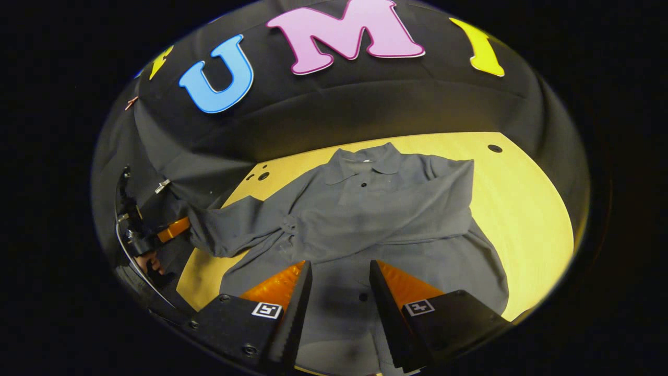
I want to know how far the garment at column 376, row 219 is from the camera. Use centimetres. Answer in a sentence.
=> Along the camera's viewing axis, the garment at column 376, row 219 is 28.8 centimeters out.
Tell me how far into the scene the point at column 397, row 130 sits, measured from the camera. Use centimetres. Answer in a sentence.
=> The point at column 397, row 130 lies at roughly 49.0 centimeters from the camera.
What's the distance from my viewpoint to the point at column 238, row 123, in centimetres? Answer in a sentence.
=> Measured from the camera, the point at column 238, row 123 is 47.8 centimeters away.
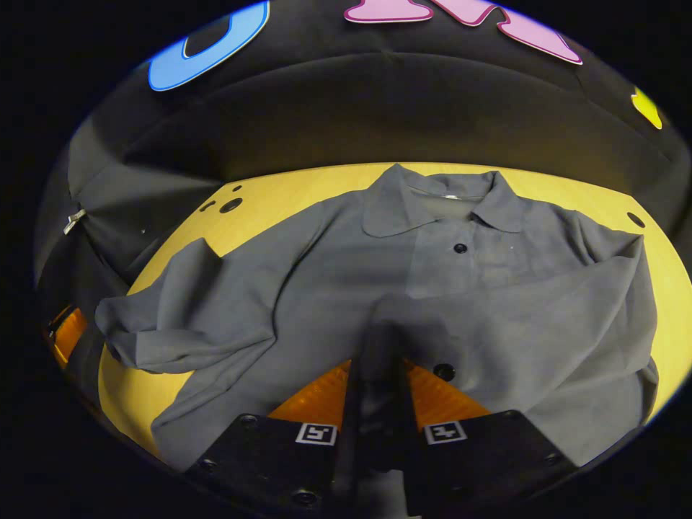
I want to know how far the point at column 466, row 311 is from the camera. Use centimetres. Answer in a sentence.
=> Along the camera's viewing axis, the point at column 466, row 311 is 16.1 centimeters out.
Tell me how far into the scene the grey collared shirt at column 485, row 287 sits, measured from the camera. Use centimetres. Answer in a sentence.
=> The grey collared shirt at column 485, row 287 lies at roughly 17.2 centimeters from the camera.
What's the distance from my viewpoint to the point at column 403, row 120, in centimetres? Answer in a sentence.
=> Measured from the camera, the point at column 403, row 120 is 29.7 centimeters away.
